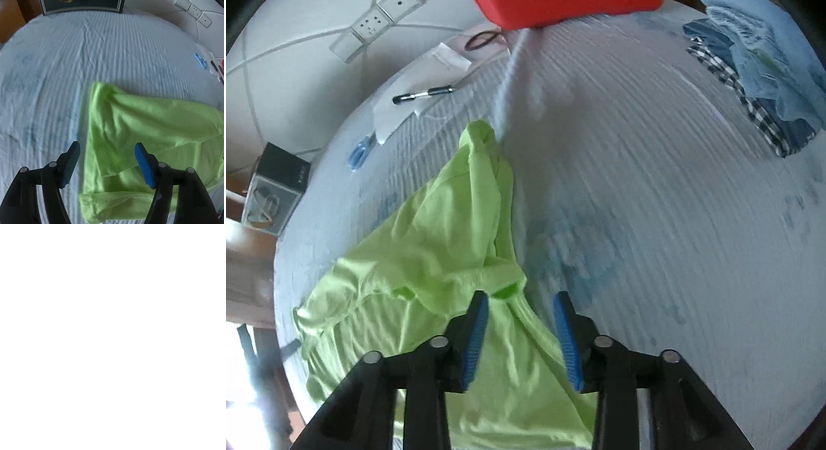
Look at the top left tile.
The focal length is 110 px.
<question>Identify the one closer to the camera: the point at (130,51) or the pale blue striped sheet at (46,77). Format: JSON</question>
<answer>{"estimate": "pale blue striped sheet at (46,77)"}</answer>
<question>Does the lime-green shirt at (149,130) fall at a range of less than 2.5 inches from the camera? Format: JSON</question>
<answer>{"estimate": false}</answer>
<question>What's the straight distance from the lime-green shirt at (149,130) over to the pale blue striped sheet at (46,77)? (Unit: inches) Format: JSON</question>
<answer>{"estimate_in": 7.3}</answer>
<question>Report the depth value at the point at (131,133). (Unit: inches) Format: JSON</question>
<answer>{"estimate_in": 5.5}</answer>
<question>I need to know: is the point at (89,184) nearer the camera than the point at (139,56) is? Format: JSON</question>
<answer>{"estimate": true}</answer>
